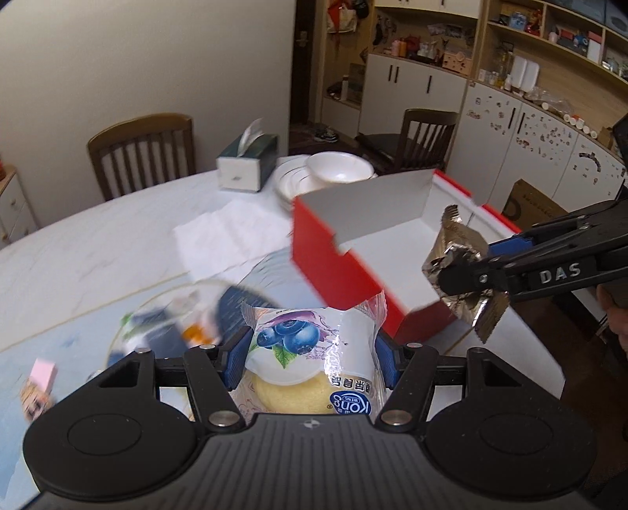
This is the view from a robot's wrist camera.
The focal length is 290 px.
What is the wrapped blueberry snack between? The jaws of the near gripper
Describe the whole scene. Two black grippers are working over a pale marble-look table in a home, each holding a packaged item. An open red and white box, a tissue box and some white dishes are on the table. Behind it are wooden chairs, white cabinets and cluttered shelves.
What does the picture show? A gripper holds a wrapped snack with blueberries on its packaging over a pale table, while another gripper at the right holds a shiny brownish packet by an open box.
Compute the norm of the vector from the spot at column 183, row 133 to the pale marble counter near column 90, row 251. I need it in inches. It comes to 29.4 in.
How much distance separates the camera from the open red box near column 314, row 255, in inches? The open red box near column 314, row 255 sits about 14.1 in away.
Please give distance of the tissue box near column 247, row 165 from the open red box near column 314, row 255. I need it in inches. Somewhere around 10.5 in.
